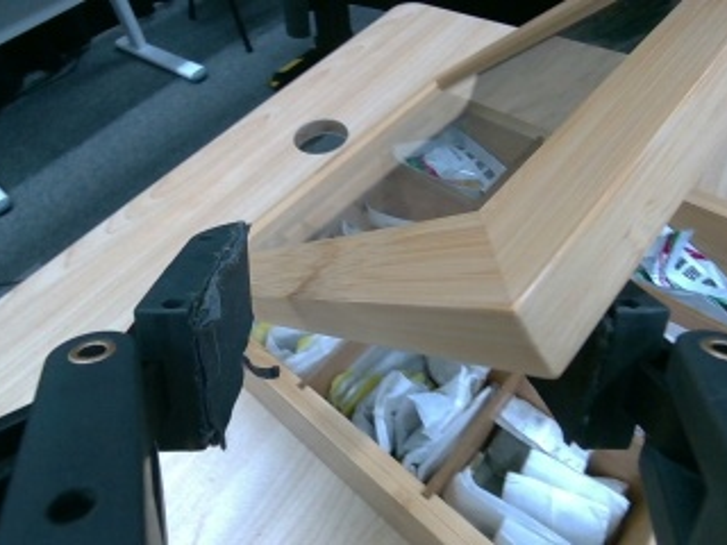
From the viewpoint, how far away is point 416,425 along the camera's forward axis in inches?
8.83

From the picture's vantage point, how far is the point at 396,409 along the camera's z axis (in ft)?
0.734

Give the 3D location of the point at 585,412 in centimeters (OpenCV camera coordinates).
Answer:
(3.6, 2.3, 8.3)

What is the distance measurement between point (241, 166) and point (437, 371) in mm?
273

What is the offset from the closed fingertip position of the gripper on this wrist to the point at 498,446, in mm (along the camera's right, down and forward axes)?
(63, 86, 125)

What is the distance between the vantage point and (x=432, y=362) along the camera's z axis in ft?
0.835

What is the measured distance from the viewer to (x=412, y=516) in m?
0.188

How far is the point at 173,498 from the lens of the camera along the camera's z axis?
0.876 feet

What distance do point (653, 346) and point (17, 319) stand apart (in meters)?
0.407

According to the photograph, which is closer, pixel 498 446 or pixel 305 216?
pixel 498 446

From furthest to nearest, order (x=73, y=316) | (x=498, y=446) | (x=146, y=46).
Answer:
(x=146, y=46), (x=73, y=316), (x=498, y=446)

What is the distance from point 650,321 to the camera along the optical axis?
0.076 metres

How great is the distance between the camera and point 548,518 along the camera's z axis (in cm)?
20.3

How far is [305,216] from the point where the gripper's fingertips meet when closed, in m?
0.184

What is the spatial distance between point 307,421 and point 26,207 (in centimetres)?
158.9

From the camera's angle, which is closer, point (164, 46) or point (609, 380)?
point (609, 380)

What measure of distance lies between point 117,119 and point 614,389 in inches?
74.75

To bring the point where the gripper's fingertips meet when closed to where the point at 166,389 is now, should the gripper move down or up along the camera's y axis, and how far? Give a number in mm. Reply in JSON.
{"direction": "down", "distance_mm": 23}

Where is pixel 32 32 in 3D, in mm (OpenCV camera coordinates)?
(-1261, -915, 1813)

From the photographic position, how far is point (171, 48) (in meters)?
1.912

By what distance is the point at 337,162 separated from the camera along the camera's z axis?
301mm

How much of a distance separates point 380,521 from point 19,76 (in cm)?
225.0

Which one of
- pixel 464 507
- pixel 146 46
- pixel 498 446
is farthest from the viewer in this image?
pixel 146 46

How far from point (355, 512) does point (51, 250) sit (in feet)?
4.489

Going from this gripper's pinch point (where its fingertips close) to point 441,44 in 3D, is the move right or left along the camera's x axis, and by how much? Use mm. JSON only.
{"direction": "right", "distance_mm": 82}

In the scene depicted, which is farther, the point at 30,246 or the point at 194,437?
the point at 30,246

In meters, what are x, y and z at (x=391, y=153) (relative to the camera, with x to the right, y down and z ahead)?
(0.017, -0.075, 0.310)
